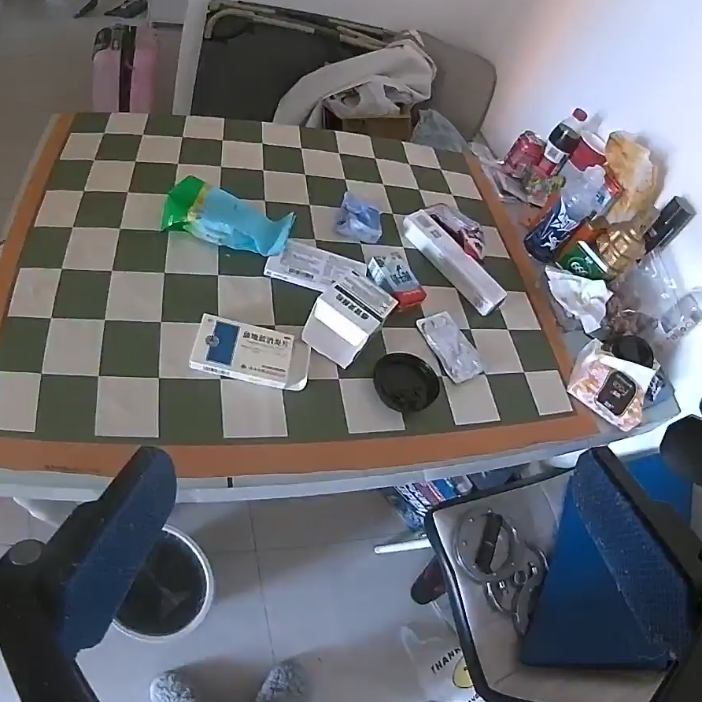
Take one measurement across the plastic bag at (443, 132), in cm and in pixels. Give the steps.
Actual size: about 14.4 cm
Opposite edges: (416, 124), (463, 138)
Apparent size = sqrt((463 - 416)^2 + (138 - 124)^2) = 49 px
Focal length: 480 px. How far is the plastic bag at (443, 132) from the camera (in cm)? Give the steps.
Distance from the camera = focal length * actual size / apparent size = 480 * 14.4 / 49 = 141.1 cm
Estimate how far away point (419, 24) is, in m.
1.385
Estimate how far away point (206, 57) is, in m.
1.315
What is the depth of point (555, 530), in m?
0.881
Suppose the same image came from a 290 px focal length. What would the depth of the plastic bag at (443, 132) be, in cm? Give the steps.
Distance from the camera = focal length * actual size / apparent size = 290 * 14.4 / 49 = 85.2 cm
